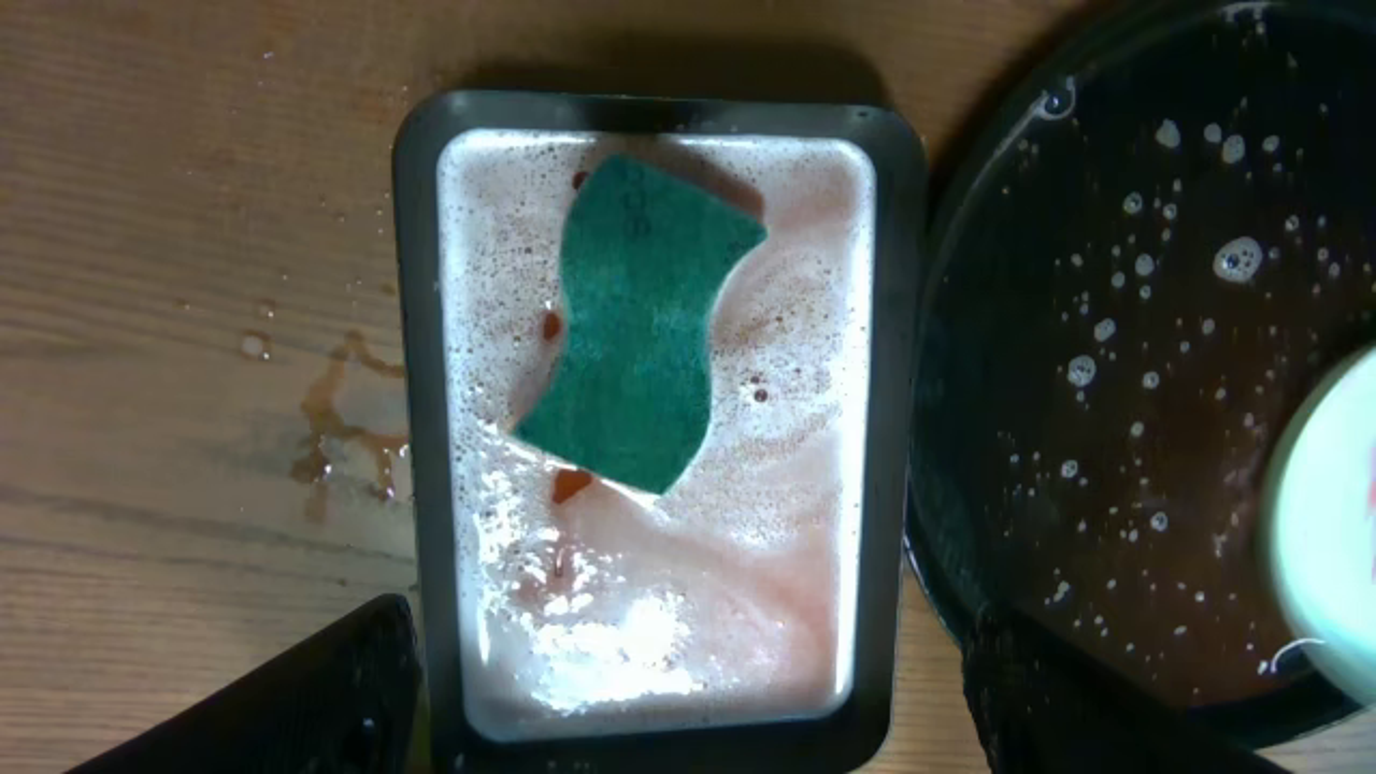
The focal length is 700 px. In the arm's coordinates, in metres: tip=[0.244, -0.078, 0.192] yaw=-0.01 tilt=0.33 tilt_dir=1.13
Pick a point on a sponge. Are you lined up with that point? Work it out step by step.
Sponge: pixel (635, 323)
Spot straight below the gripper: (624, 404)
Gap right in the picture ≈ 0.005 m
Gap up in the picture ≈ 0.031 m
Picture right, in the arm's axes = (cos(yaw), sin(yaw)) = (cos(-0.01), sin(-0.01)) = (1.000, -0.010)
Picture up, in the arm's axes = (-sin(yaw), cos(yaw)) = (0.010, 1.000)
Move = gap right × picture right + gap up × picture up = 0.005 × (1.000, -0.010) + 0.031 × (0.010, 1.000) = (0.005, 0.031) m
Goal = tip + move = (0.244, -0.078) + (0.005, 0.031) = (0.249, -0.047) m
Length of the move = √(0.005² + 0.031²) = 0.031 m
Lined up (within 0.02 m)? 0.031 ≥ 0.02, so no
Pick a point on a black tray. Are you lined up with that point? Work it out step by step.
Black tray: pixel (897, 431)
Spot straight below the gripper: (624, 404)
Gap right in the picture ≈ 0.116 m
Gap up in the picture ≈ -0.015 m
Picture right, in the arm's axes = (cos(yaw), sin(yaw)) = (cos(-0.01), sin(-0.01)) = (1.000, -0.010)
Picture up, in the arm's axes = (-sin(yaw), cos(yaw)) = (0.010, 1.000)
Move = gap right × picture right + gap up × picture up = 0.116 × (1.000, -0.010) + (-0.015) × (0.010, 1.000) = (0.116, -0.016) m
Goal = tip + move = (0.244, -0.078) + (0.116, -0.016) = (0.360, -0.094) m
Length of the move = √(0.116² + (-0.016)²) = 0.117 m
Lined up (within 0.02 m)? 0.117 ≥ 0.02, so no
